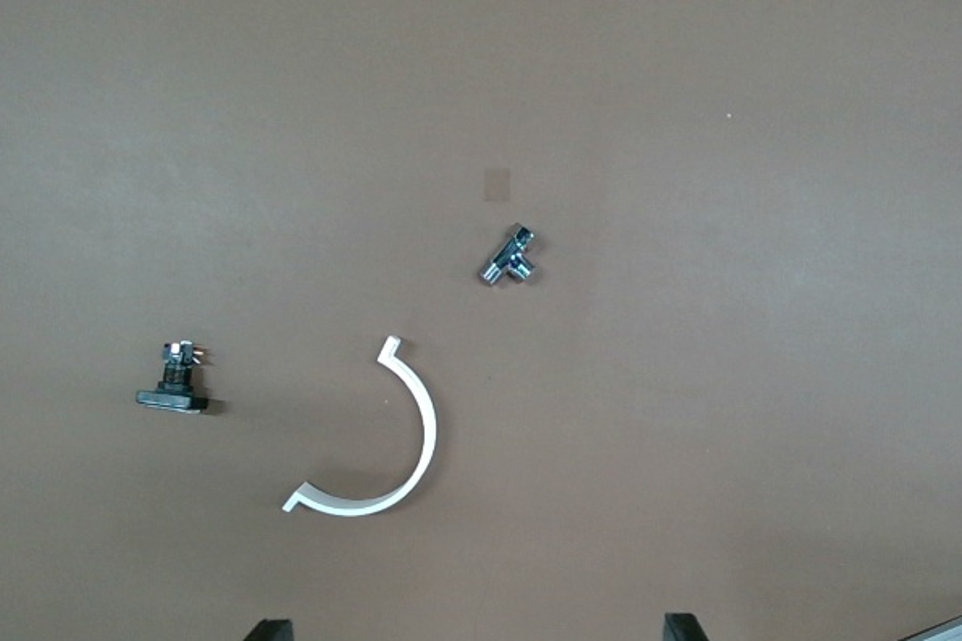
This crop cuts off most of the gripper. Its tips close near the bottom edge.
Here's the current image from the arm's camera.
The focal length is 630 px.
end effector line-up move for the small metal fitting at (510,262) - 0.000 m right; 0.145 m up.
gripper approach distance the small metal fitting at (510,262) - 0.412 m.
